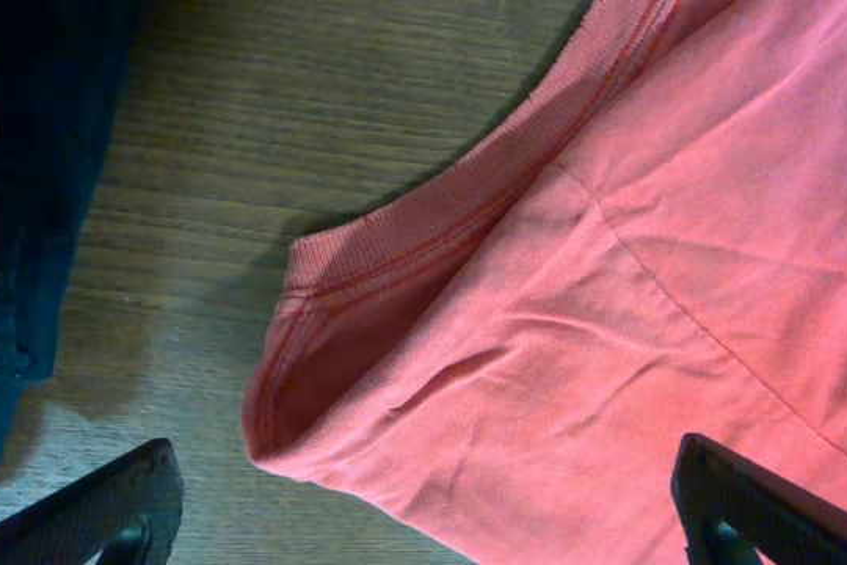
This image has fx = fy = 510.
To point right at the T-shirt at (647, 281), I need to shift 2.8 inches to the right and 0.0 inches up.
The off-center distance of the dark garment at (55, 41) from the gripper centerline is 3.2 inches to the left.
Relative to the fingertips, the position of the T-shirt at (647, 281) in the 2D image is higher.
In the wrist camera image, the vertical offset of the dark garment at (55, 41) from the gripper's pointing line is 2.8 inches up.
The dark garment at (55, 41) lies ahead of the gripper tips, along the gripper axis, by 2.1 inches.
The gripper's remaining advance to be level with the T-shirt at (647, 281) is 3.1 inches.
